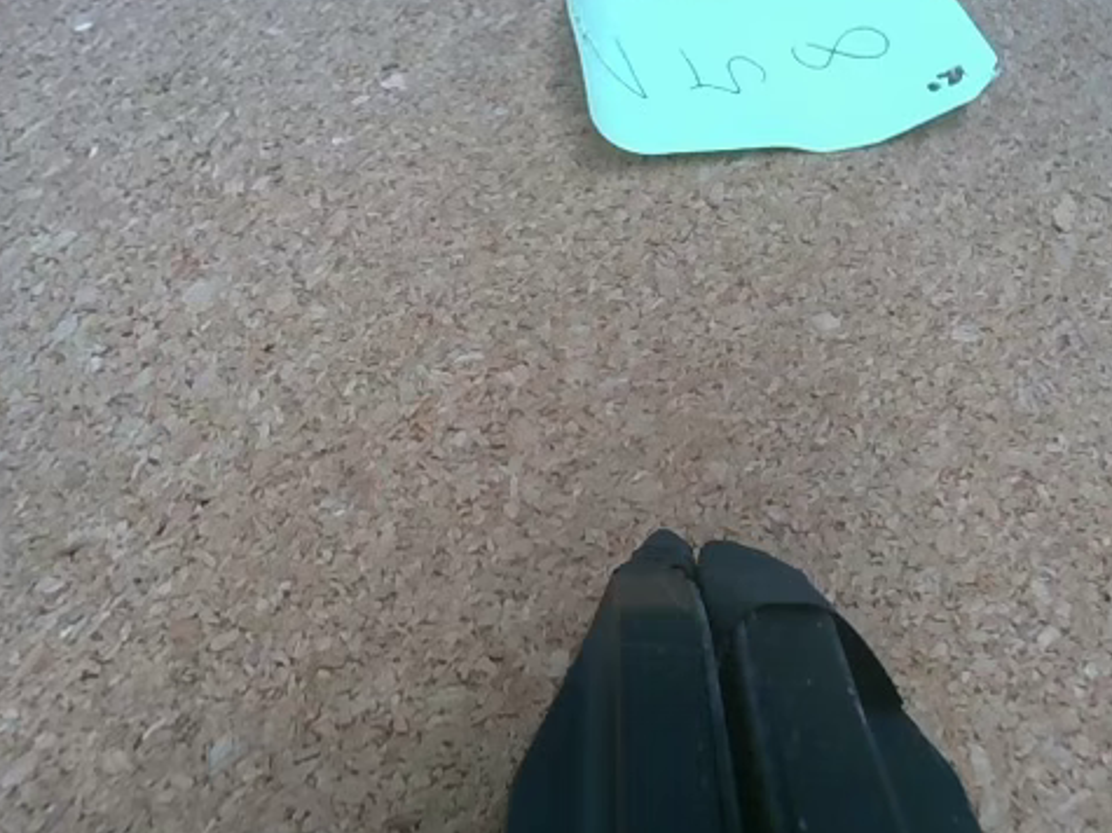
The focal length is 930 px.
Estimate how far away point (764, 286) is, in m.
0.13
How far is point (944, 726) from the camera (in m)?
0.10
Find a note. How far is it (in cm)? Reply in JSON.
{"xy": [850, 45], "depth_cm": 16.2}
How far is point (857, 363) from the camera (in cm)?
12.4
